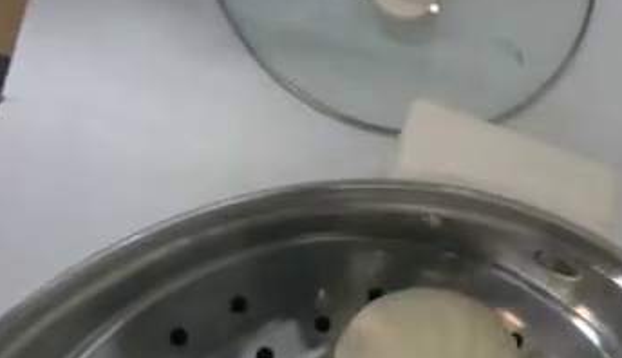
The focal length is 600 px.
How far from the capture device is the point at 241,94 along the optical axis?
16.36 inches

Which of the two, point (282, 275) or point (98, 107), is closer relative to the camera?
point (282, 275)

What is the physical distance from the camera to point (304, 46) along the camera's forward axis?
42.5 centimetres

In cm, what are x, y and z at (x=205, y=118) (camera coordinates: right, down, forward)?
(-6.7, -3.8, 41.1)

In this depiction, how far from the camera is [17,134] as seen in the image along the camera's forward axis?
408 mm

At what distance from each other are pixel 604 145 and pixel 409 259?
0.797ft

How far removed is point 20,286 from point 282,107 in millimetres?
194

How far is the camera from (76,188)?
39.8cm

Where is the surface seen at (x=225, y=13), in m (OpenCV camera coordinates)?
(-0.055, -0.110, 0.431)

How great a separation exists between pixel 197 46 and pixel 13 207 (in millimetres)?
153

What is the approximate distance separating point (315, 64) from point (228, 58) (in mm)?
57

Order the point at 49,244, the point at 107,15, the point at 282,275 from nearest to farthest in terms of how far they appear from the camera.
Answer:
the point at 282,275 < the point at 49,244 < the point at 107,15

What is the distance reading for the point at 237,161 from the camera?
0.403 meters

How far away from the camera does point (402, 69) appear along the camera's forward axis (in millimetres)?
422

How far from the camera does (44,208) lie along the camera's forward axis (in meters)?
0.395

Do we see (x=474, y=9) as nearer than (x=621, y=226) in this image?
No

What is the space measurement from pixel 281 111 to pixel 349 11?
0.288 feet

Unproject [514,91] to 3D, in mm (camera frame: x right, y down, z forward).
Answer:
(145, -63, 418)

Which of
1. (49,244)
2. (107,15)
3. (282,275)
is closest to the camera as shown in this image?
(282,275)

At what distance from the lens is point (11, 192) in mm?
398

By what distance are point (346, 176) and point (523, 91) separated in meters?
0.143

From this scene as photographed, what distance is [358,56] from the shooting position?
1.389 feet
